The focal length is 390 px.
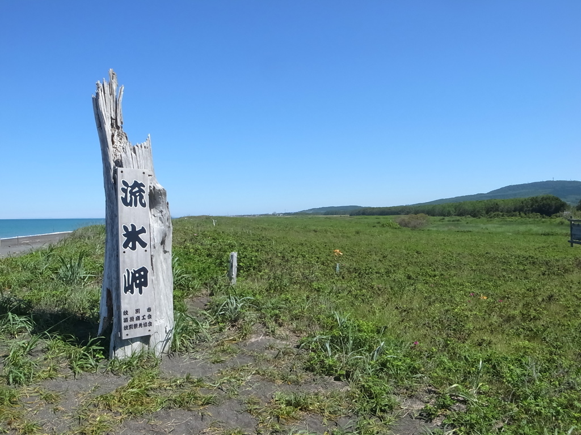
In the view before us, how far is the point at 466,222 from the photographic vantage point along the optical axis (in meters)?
51.9

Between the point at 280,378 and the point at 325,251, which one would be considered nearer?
the point at 280,378

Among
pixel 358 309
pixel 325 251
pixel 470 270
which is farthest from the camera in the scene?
pixel 325 251

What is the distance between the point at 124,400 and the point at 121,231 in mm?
1886

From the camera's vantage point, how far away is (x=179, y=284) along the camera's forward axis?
7.80m

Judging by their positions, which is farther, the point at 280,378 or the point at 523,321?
the point at 523,321

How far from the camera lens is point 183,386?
13.7ft

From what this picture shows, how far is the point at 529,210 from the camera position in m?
61.3

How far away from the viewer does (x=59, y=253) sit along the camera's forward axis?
949 cm

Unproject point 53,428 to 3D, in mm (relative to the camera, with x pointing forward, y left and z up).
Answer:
(3320, 2000, -1780)

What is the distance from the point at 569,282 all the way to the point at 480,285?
3.15 m

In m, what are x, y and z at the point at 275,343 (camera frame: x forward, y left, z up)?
(5.56, 0.21, -1.78)

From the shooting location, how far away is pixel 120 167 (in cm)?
487

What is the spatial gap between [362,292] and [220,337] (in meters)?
4.93

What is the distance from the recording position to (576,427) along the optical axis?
374 cm

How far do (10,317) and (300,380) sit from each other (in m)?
3.84

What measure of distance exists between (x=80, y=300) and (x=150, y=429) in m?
3.50

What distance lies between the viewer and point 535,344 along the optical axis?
6.64m

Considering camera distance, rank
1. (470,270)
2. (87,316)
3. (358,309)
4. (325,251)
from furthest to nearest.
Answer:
1. (325,251)
2. (470,270)
3. (358,309)
4. (87,316)

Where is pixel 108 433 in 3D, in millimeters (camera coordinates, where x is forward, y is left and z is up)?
(3328, 1535, -1828)

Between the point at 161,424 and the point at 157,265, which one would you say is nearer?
the point at 161,424

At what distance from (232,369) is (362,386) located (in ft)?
4.98

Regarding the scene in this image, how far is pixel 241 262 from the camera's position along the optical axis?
36.5ft
